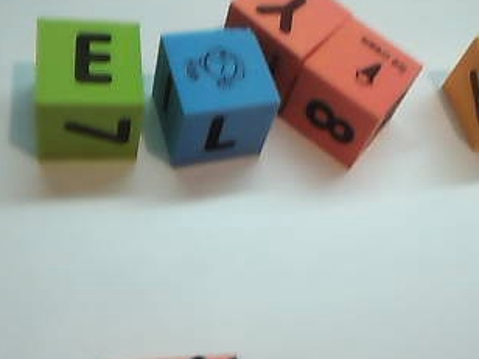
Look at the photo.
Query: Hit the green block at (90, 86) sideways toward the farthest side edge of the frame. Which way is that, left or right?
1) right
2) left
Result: 1) right
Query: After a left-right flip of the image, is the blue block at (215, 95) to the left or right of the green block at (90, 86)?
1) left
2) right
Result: 1) left
